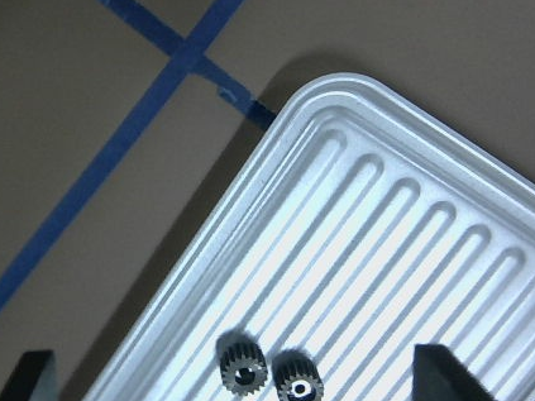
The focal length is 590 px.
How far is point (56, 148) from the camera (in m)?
0.263
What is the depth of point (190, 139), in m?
0.261
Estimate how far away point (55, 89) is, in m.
0.258
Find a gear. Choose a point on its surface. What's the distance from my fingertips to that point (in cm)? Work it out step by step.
Where the fingertips would meet: pixel (230, 361), depth ≈ 16.0 cm
Gear: pixel (242, 364), depth ≈ 26.6 cm
Ahead = object depth - fingertip depth = 26.6 - 16.0 = 10.6 cm
Right of the fingertips ≈ 1.3 cm
Down from the fingertips ≈ 4.0 cm
Total distance = √(ahead² + right² + down²) = √(10.6² + 1.3² + 4.0²) = 11.4 cm
